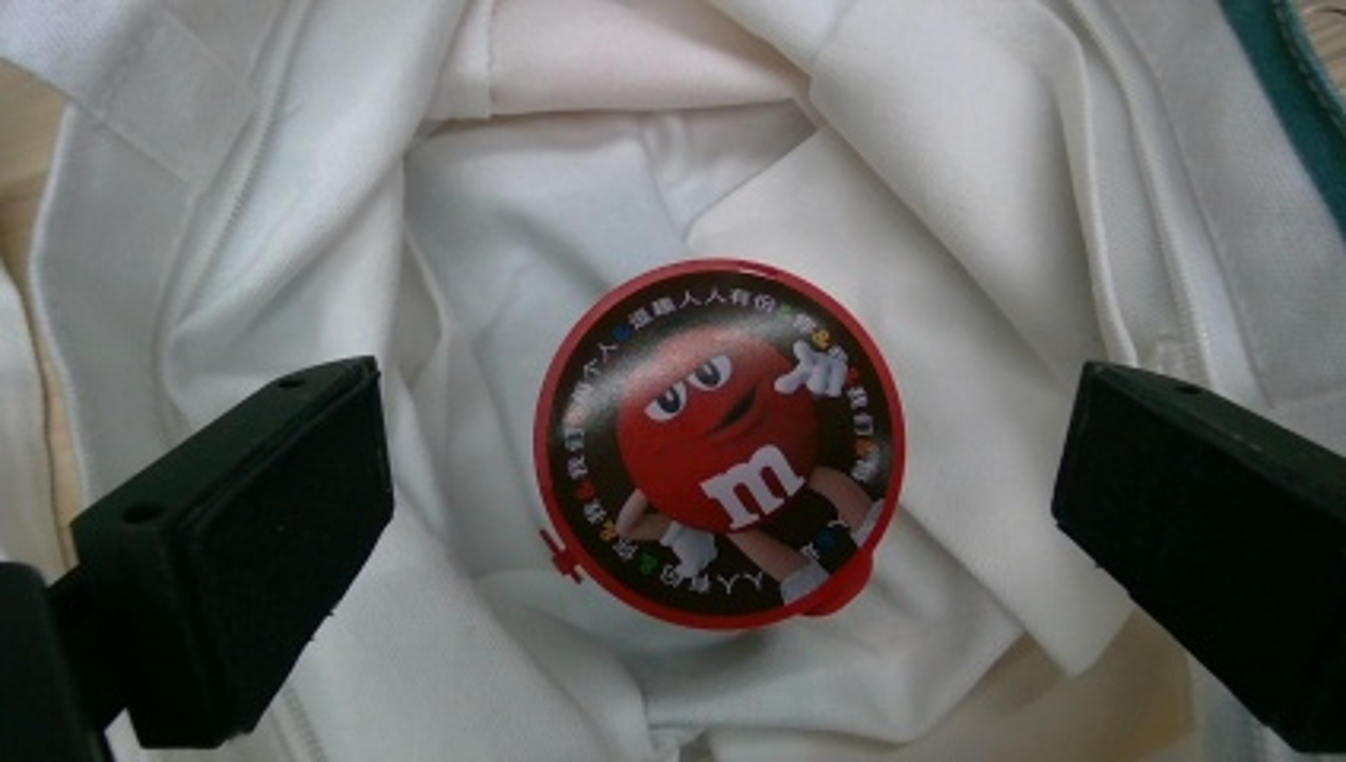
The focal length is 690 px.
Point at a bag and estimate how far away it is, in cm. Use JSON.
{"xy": [366, 179], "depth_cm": 15.7}
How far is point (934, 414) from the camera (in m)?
0.187
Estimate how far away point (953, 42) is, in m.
0.176
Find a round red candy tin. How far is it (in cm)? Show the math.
Pixel: (722, 449)
Endpoints: (534, 444), (903, 444)
Size in pixels = 903 - 534 = 369 px
Real size ≈ 6.4 cm
Distance from the camera = focal length × real size / size in pixels = 690 × 6.4 / 369 = 12.0 cm
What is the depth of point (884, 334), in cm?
19.6
